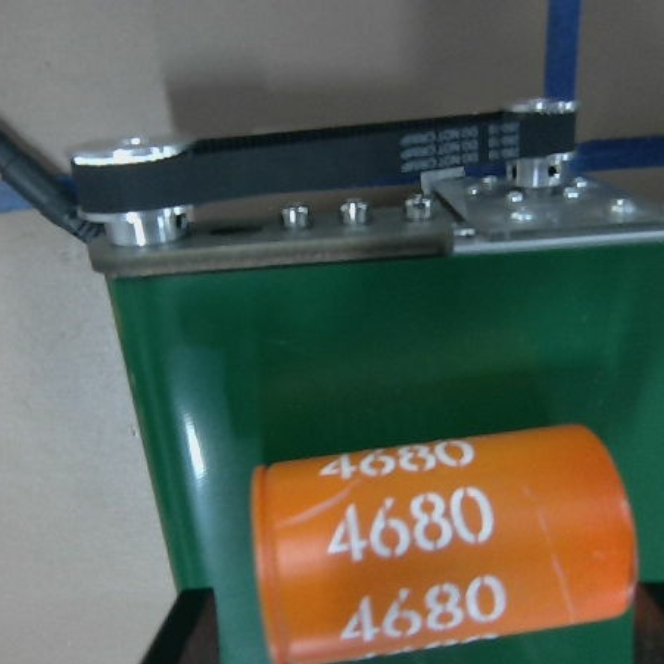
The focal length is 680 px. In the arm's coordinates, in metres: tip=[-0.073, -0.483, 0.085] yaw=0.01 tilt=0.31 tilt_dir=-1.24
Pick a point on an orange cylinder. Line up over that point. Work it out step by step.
Orange cylinder: pixel (448, 541)
Spot straight below the gripper: (419, 600)
Gap right in the picture ~ 0.005 m
Gap up in the picture ~ 0.021 m
Picture right, in the arm's axes = (cos(yaw), sin(yaw)) = (cos(0.01), sin(0.01)) = (1.000, 0.010)
Picture up, in the arm's axes = (-sin(yaw), cos(yaw)) = (-0.010, 1.000)
Move = gap right * picture right + gap up * picture up = 0.005 * (1.000, 0.010) + 0.021 * (-0.010, 1.000) = (0.005, 0.021) m
New position = tip + move = (-0.073, -0.483) + (0.005, 0.021) = (-0.068, -0.462) m
Length of the move = sqrt(0.005**2 + 0.021**2) = 0.022 m
Lined up to begin with (within 0.02 m)? 0.022 >= 0.02, so no
